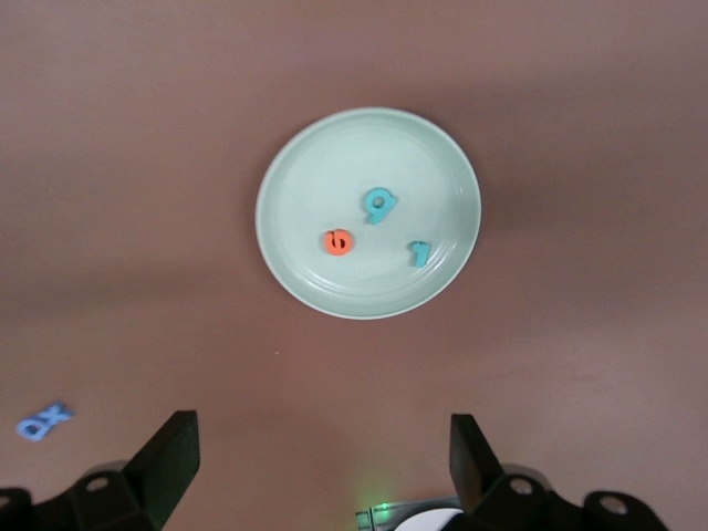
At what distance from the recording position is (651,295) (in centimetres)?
46.9

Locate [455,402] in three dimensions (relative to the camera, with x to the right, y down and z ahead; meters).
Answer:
(0.120, 0.165, 0.523)

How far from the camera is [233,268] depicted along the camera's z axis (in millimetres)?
418

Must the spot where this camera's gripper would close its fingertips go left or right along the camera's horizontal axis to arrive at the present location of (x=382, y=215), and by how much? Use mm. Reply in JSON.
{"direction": "right", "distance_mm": 34}

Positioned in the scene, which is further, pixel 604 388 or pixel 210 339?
pixel 604 388

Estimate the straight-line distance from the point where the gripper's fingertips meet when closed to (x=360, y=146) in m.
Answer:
0.260

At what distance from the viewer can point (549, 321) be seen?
476mm

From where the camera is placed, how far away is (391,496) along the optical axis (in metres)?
0.601

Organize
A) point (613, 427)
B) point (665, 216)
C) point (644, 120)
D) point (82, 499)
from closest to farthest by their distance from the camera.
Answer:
point (82, 499), point (644, 120), point (665, 216), point (613, 427)

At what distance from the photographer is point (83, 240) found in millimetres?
394

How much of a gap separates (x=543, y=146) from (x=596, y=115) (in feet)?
0.167

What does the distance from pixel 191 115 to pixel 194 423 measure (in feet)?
0.932

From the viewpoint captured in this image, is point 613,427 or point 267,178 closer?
point 267,178

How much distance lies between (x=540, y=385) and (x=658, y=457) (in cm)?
25.5

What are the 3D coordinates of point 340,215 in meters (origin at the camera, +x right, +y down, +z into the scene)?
(-0.015, -0.048, 0.394)

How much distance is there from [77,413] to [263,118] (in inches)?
15.90

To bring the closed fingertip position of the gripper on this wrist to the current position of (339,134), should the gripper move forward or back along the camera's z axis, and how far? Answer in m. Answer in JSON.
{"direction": "forward", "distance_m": 0.192}

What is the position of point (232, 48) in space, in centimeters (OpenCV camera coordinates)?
(-9.6, -17.0, 33.0)

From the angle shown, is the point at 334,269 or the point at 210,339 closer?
the point at 334,269

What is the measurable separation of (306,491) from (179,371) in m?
0.256

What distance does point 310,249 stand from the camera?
1.334ft

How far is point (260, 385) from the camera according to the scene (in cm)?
49.0

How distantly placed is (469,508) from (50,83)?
40.5 cm

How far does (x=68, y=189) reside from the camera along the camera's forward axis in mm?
371

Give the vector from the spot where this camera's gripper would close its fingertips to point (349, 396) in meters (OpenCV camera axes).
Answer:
(0.002, 0.093, 0.343)

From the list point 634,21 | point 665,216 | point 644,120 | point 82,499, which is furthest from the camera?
point 665,216

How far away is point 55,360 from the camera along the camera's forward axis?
45.4 cm
